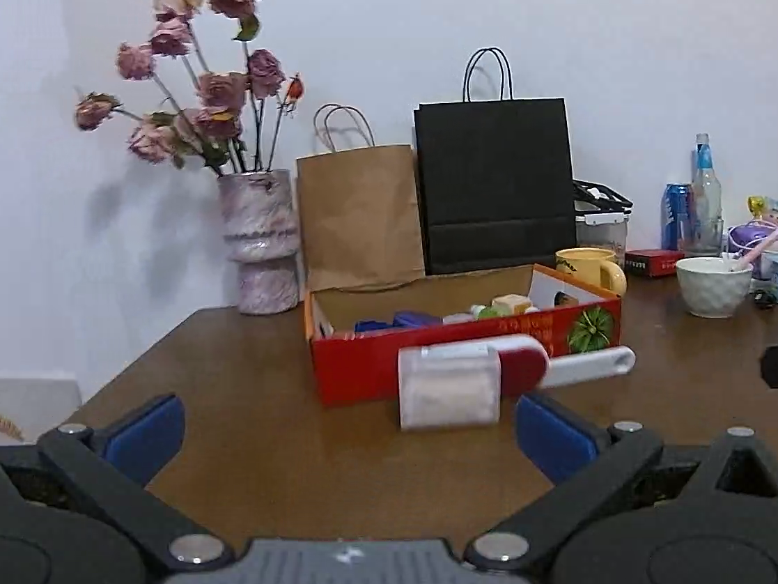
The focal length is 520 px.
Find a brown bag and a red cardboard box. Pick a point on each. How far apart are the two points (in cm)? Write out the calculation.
Brown bag: at (359, 214), depth: about 88.2 cm
Red cardboard box: at (355, 368), depth: about 48.0 cm
Offset in the image plane: about 18.5 cm
Depth offset = 88.2 - 48.0 = 40.2 cm
Distance = sqrt(offset in the image plane^2 + depth offset^2) = sqrt(18.5^2 + 40.2^2) = 44.3 cm
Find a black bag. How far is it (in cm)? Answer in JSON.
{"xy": [494, 179], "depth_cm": 81.6}
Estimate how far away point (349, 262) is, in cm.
89.0
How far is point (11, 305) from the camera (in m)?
1.022
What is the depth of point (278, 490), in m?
0.352
